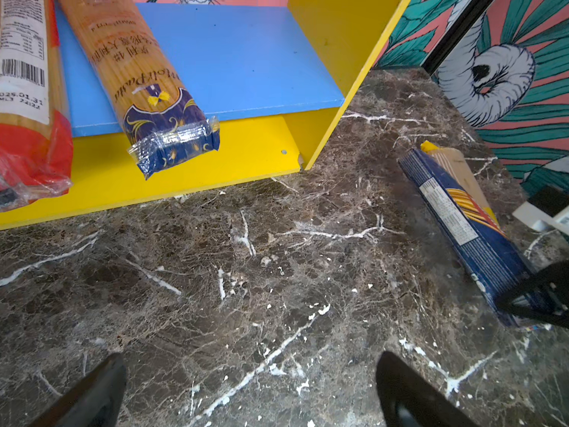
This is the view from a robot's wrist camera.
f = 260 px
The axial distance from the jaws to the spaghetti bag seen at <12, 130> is 132mm.
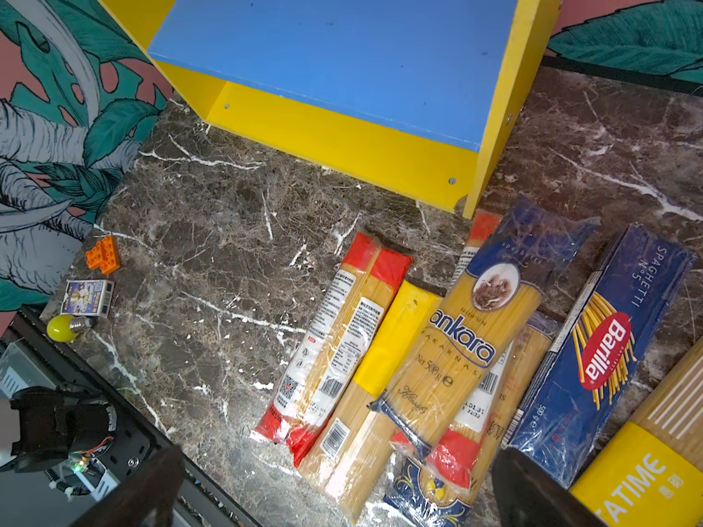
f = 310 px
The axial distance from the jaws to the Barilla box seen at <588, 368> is 181mm.
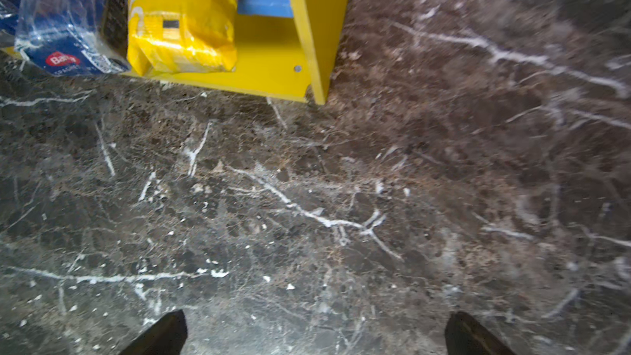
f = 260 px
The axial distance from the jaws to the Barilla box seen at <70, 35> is 134mm.
